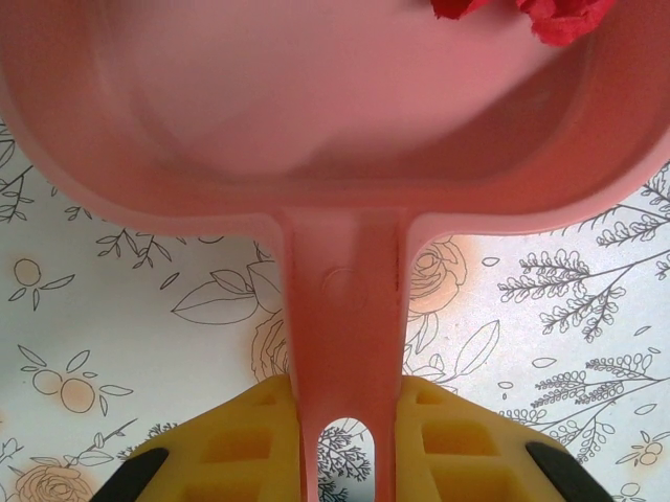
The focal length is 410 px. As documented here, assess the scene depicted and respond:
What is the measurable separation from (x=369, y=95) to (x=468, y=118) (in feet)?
0.086

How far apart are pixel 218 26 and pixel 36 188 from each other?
0.223 ft

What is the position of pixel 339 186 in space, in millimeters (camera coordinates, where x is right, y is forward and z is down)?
(0, 108, -17)

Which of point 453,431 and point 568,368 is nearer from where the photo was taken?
point 453,431

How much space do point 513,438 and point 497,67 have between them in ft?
0.279

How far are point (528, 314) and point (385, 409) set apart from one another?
2.42 inches

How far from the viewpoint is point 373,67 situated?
0.337ft

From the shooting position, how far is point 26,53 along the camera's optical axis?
0.269 ft

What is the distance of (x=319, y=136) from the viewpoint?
0.351ft

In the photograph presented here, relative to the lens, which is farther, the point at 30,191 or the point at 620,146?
the point at 30,191

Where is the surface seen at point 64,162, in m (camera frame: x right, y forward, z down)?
(-0.053, 0.079, -0.017)

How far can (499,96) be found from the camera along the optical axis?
0.337 feet

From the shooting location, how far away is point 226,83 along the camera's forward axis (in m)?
0.104

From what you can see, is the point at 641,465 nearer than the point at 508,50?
No

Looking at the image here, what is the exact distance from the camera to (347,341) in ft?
0.253

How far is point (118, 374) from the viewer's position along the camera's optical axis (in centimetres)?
12.7

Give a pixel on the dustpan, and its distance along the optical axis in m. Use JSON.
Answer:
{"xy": [314, 105], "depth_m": 0.105}

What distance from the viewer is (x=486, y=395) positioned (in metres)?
0.126
